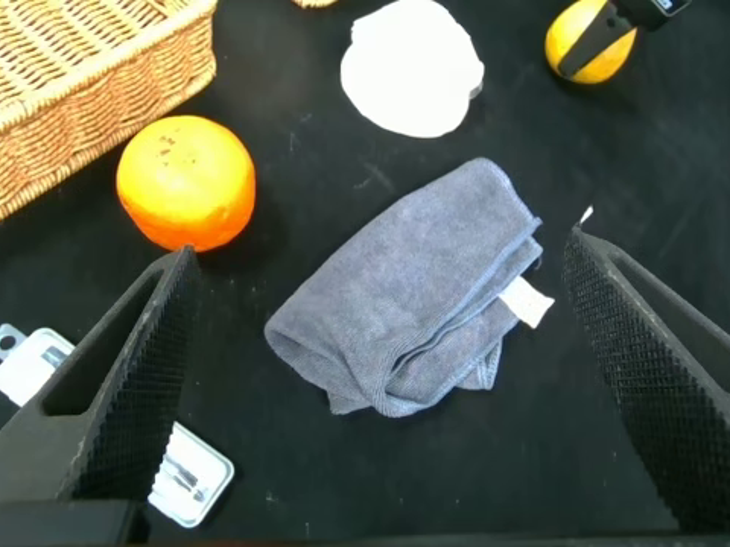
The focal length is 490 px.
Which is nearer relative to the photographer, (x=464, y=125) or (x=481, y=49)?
(x=464, y=125)

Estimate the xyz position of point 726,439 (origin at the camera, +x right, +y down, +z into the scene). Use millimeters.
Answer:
(53, 25, 74)

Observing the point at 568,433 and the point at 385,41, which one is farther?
the point at 385,41

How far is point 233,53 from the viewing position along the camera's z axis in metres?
0.343

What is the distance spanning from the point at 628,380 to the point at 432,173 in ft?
0.891

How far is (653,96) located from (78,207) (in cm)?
48.4

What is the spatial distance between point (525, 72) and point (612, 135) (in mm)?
91

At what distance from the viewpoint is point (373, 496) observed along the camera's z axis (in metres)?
0.263

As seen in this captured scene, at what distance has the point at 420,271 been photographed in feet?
0.976

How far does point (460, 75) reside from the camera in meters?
0.355

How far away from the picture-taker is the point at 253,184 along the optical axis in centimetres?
26.1

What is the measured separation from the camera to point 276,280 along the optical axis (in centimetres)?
29.3

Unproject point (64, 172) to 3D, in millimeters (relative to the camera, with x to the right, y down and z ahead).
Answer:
(-176, -59, 279)

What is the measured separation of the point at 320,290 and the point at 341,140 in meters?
0.123

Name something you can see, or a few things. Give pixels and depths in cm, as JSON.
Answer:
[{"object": "towel", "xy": [414, 304], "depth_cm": 29.0}]

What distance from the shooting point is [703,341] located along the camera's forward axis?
89 millimetres

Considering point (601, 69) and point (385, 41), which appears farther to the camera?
point (601, 69)

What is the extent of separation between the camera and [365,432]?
0.900 feet
